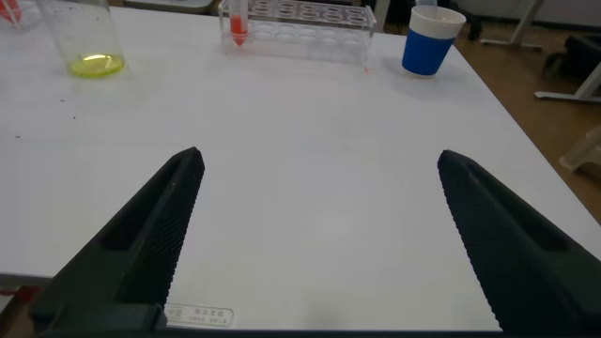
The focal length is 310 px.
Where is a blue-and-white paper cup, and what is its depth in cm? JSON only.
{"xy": [437, 23], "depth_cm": 42.6}
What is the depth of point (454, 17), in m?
0.46
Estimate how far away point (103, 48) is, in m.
0.41
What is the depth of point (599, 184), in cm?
142.7
